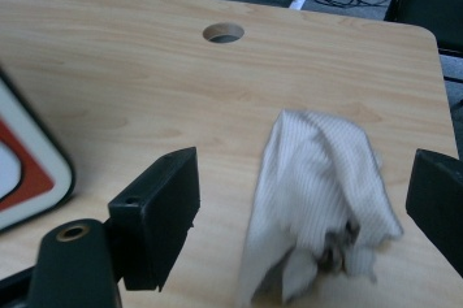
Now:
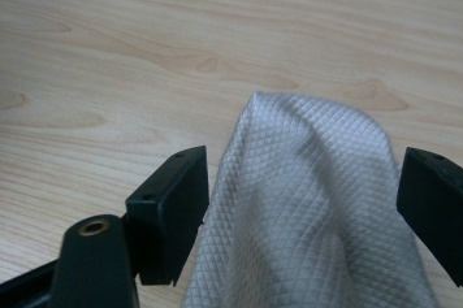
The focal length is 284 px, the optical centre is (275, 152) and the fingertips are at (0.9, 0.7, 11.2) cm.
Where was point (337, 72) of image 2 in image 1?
[332, 98]
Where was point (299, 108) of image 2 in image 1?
[311, 118]
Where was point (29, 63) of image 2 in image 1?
[125, 98]
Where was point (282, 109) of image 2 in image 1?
[301, 119]
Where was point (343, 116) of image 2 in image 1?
[338, 122]
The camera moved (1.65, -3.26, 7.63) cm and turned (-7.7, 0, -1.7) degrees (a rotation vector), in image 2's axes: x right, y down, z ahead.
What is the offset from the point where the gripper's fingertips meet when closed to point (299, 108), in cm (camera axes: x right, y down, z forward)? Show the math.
Same point in image 1: (311, 118)
Lens distortion: small
Corrected for the turn = (311, 118) rotated by (7.7, 0, 1.7) degrees = (314, 80)
Parallax in y = 80 − 108 = -28 px
Pixels from centre = 80 − 152 = -72 px
Depth = (focal length × move down − pixels from centre × move ahead) ÷ parallax = (284 × (-3.26) − (-72) × 7.63) ÷ (-28) = (-925.84 − (-549.36)) ÷ (-28) = -376.48 ÷ (-28) = 13.4 cm
Right of the camera = (x − centre x) × depth ÷ focal length = (299 − 275) × 13.4 ÷ 284 = 1.1 cm
Down from the camera = (y − centre y) × depth ÷ focal length = (108 − 152) × 13.4 ÷ 284 = -2.1 cm
Offset = (right, down, depth) − fingertips = (1.1, -2.1, 13.4) − (0.9, 0.7, 11.2) = (0.2, -2.8, 2.2) cm
Between the fingers? no
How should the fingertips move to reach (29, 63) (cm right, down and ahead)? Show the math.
Same point in image 1: (125, 98)
Lens distortion: small
Corrected for the turn = (125, 98) rotated by (7.7, 0, 1.7) degrees = (122, 52)
Parallax in x = 122 − 29 = 93 px
Pixels from centre = 122 − 275 = -153 px
Depth = (focal length × move right − pixels from centre × move ahead) ÷ parallax = (284 × 1.65 − (-153) × 7.63) ÷ 93 = (468.6 − (-1167.39)) ÷ 93 = 1635.99 ÷ 93 = 17.6 cm
Right of the camera ≈ -15.4 cm
Down from the camera ≈ -5.6 cm
Offset = (right, down, depth) − fingertips = (-15.4, -5.6, 17.6) − (0.9, 0.7, 11.2) = (-16.3, -6.3, 6.4) cm
Between the fingers? no
